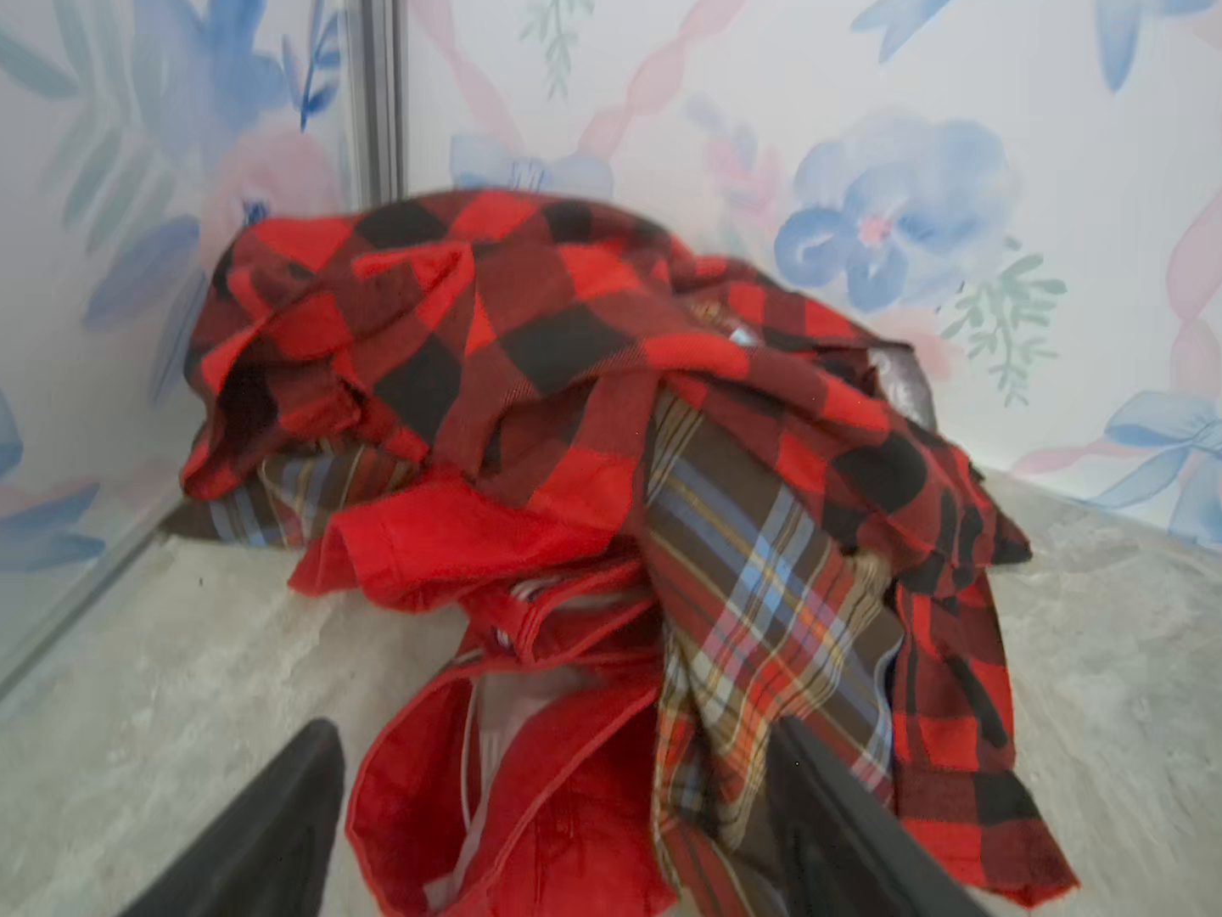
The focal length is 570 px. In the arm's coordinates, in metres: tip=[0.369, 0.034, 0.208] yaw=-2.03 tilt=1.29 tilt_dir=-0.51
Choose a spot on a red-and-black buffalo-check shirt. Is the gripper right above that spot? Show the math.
Red-and-black buffalo-check shirt: pixel (428, 317)
Where the gripper would land: (486, 901)
Offset right in the image: about -0.044 m
Offset up in the image: about 0.167 m
Image right, in the arm's axes = (cos(yaw), sin(yaw)) = (cos(-2.03), sin(-2.03)) = (-0.443, -0.896)
Image up, in the arm's axes = (-sin(yaw), cos(yaw)) = (0.896, -0.443)
Move = offset right * image right + offset up * image up = -0.044 * (-0.443, -0.896) + 0.167 * (0.896, -0.443) = (0.169, -0.035) m
Goal = tip + move = (0.369, 0.034) + (0.169, -0.035) = (0.538, -0.001) m
Distance to move = sqrt(0.169^2 + (-0.035)^2) = 0.173 m
Lined up (within 0.02 m)? 0.173 >= 0.02, so no
